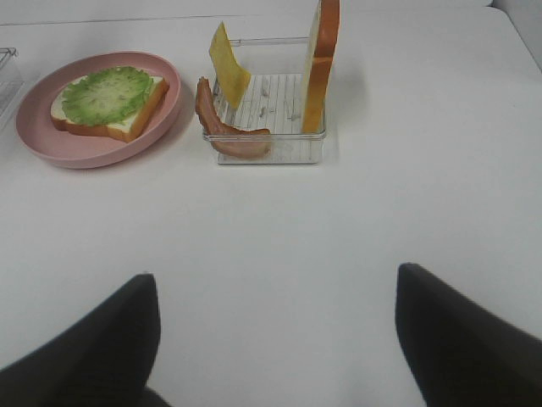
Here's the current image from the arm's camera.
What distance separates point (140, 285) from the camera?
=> 104 mm.
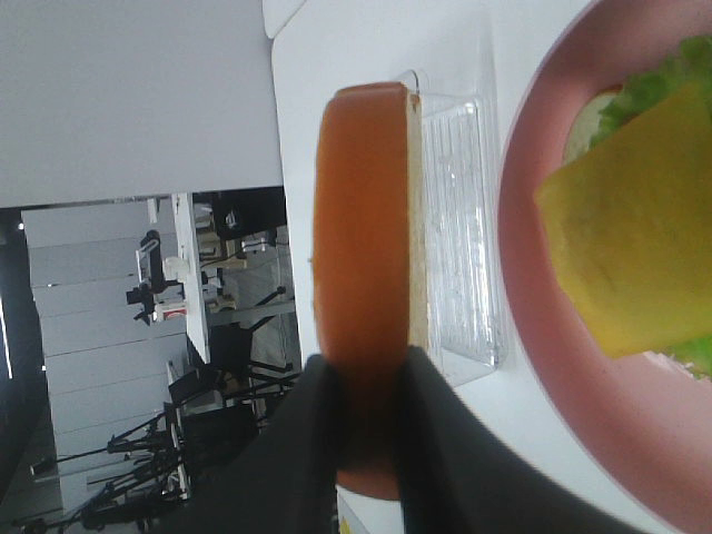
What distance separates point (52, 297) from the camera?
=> 4306 mm.
